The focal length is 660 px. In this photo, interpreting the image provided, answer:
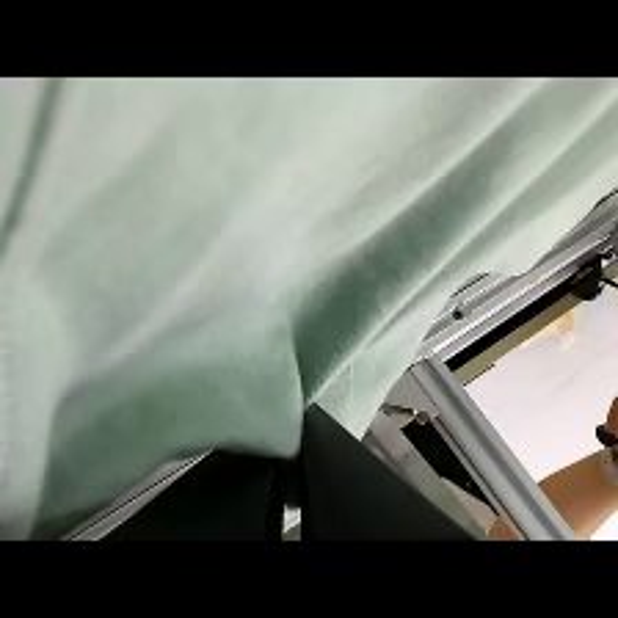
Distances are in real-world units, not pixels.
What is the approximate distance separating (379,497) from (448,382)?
0.275 meters

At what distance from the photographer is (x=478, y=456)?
0.369 metres

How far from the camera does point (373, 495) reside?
0.117 meters

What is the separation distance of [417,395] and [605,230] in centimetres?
16.7

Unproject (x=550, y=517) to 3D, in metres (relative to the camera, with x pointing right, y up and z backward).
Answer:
(0.143, -0.108, -0.362)

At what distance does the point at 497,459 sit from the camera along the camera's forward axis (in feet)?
1.213

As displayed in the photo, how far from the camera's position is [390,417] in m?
0.387

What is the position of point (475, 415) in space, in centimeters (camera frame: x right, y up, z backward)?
(10.7, -5.4, -37.6)

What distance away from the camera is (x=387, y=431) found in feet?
1.271

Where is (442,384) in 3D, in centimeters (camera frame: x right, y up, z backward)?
(8.9, -3.7, -38.0)

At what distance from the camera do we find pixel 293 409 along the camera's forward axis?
114 millimetres

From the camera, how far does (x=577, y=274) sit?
57.1cm

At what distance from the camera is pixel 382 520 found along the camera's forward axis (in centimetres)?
11.1

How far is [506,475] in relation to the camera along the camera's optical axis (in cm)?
36.9

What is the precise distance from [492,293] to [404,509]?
0.304 metres
